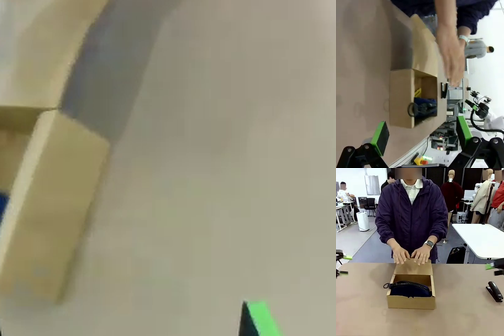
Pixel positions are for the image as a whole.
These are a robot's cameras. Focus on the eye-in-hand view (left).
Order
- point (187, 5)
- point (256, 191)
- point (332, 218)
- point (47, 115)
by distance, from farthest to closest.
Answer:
1. point (187, 5)
2. point (47, 115)
3. point (256, 191)
4. point (332, 218)

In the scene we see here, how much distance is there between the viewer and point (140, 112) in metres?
0.465

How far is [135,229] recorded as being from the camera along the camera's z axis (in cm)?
41.7

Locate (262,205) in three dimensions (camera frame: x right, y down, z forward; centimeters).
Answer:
(7.7, 3.0, 35.8)

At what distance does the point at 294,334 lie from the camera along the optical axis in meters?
0.307

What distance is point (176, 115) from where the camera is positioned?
0.438 meters

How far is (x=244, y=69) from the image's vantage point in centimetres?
41.3

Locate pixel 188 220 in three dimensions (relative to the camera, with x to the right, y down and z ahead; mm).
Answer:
(18, 46, 391)

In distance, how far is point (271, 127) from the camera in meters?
0.378

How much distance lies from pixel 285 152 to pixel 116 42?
0.267 meters

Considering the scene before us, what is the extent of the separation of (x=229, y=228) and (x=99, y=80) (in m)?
0.252

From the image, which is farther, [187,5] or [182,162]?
[187,5]

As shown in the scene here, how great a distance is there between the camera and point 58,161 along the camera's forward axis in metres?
0.412

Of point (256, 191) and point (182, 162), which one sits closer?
point (256, 191)

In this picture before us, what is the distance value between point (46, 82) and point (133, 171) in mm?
126

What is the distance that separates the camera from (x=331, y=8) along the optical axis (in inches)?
15.08

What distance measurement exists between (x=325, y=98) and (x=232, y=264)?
15.8 centimetres
